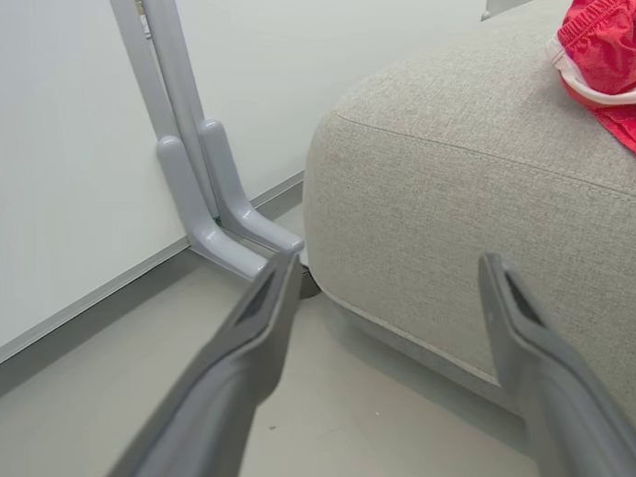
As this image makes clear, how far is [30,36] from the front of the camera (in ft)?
1.637

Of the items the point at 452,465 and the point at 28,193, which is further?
the point at 28,193

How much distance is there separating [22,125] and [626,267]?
23.71 inches

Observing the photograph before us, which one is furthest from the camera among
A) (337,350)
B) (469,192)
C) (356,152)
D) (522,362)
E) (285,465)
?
(337,350)

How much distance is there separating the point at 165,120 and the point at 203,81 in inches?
3.18

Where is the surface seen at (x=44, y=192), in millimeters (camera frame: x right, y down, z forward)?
(-319, -54, 563)

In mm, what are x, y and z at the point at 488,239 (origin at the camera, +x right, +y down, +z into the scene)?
(136, 0, 343)

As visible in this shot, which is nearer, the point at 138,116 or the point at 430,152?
the point at 430,152

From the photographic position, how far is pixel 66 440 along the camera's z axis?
1.822 ft

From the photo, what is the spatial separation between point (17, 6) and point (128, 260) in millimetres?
332

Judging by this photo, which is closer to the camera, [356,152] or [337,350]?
[356,152]

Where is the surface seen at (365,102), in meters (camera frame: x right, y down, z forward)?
(0.048, -0.135, 0.437)

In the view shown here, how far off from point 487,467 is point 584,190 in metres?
0.330

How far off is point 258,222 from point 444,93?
16.36 inches

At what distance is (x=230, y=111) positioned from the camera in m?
0.713

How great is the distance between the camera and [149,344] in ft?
2.168

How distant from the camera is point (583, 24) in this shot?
0.987ft

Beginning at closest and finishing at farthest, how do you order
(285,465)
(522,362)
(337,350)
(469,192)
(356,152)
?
(522,362)
(469,192)
(356,152)
(285,465)
(337,350)

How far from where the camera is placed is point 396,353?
0.596 metres

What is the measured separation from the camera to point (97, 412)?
1.913ft

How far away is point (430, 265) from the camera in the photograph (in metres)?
0.393

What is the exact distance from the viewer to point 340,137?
1.429 ft

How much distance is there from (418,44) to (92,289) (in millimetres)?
853
